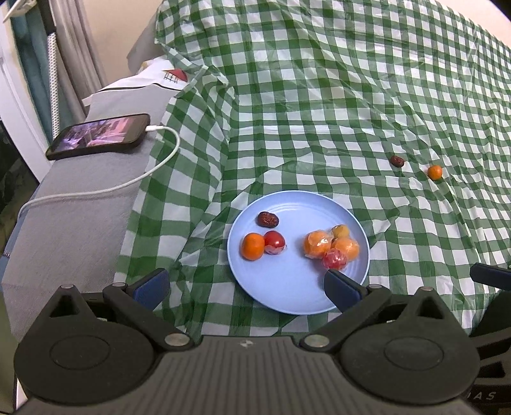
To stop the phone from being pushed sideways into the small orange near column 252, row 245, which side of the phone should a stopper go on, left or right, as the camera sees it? right
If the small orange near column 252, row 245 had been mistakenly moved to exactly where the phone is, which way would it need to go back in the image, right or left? right
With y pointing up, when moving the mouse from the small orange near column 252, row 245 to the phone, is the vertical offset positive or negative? positive
